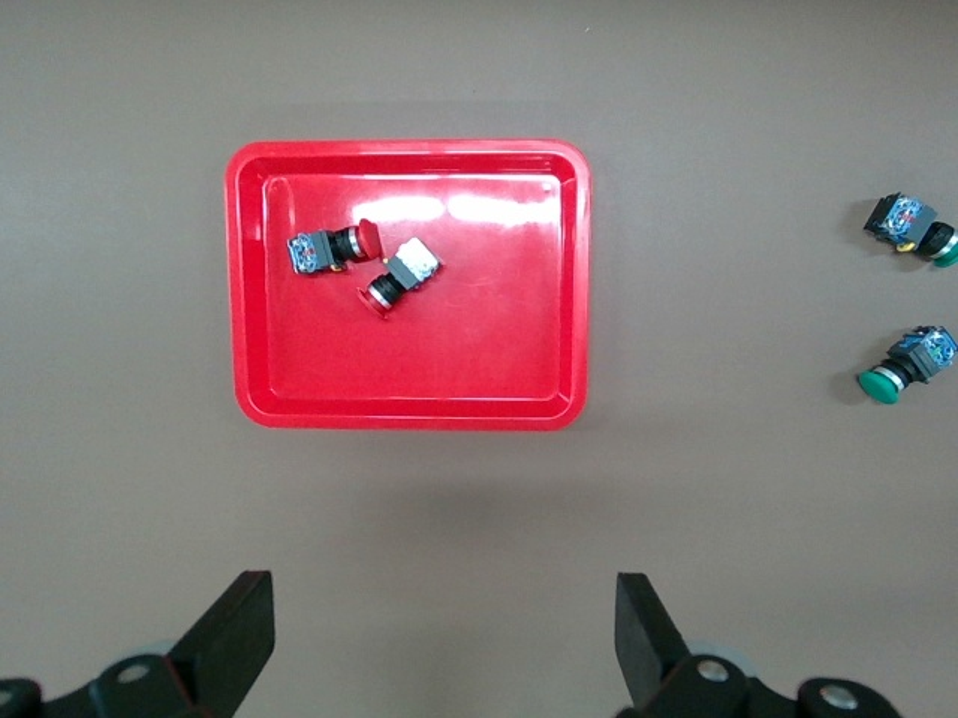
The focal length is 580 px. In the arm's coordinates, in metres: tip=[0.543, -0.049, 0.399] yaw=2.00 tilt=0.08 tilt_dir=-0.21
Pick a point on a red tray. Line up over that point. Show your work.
Red tray: at (484, 347)
Going straight down, the gripper lands at: (493, 366)
Error right in the image ≈ -0.009 m
Error up in the image ≈ 0.018 m
Image right, in the arm's axes = (cos(yaw), sin(yaw)) = (cos(2.00), sin(2.00)) = (-0.416, 0.909)
Image up, in the arm's axes = (-sin(yaw), cos(yaw)) = (-0.909, -0.416)
Move = error right * image right + error up * image up = -0.009 * (-0.416, 0.909) + 0.018 * (-0.909, -0.416) = (-0.013, -0.016) m
Target = tip + move = (0.543, -0.049) + (-0.013, -0.016) = (0.530, -0.065) m
Length of the move = sqrt((-0.013)^2 + (-0.016)^2) = 0.021 m
Lined up already (within 0.02 m)? 0.021 >= 0.02, so no
